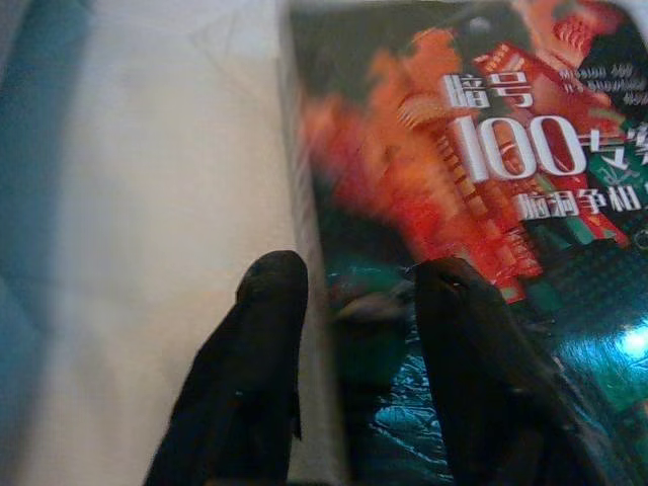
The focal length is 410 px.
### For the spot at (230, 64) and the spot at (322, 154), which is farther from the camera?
spot at (230, 64)

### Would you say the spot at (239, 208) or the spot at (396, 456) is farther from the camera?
spot at (239, 208)

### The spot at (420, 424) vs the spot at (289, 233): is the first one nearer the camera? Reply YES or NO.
YES

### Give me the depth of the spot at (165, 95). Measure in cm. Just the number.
15.4

